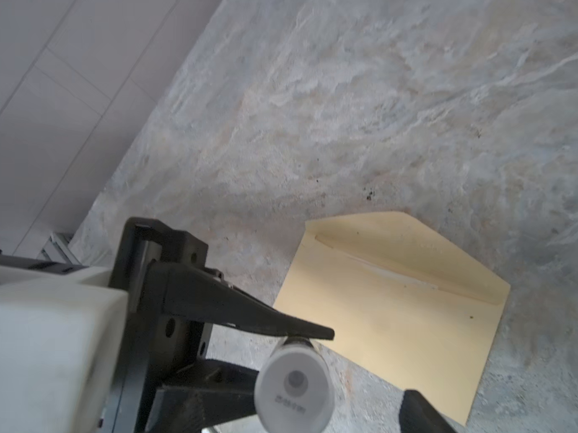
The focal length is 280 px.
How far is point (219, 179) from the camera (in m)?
0.462
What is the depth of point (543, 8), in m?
0.331
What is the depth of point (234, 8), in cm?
59.6
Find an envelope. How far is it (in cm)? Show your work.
Position in the image: (411, 302)
Edges: (361, 366), (437, 233)
Size in pixels = sqrt((437 - 361)**2 + (366 - 233)**2) = 153 px
True size ~ 15.5 cm
Depth = focal length * true size / size in pixels = 280 * 15.5 / 153 = 28.4 cm
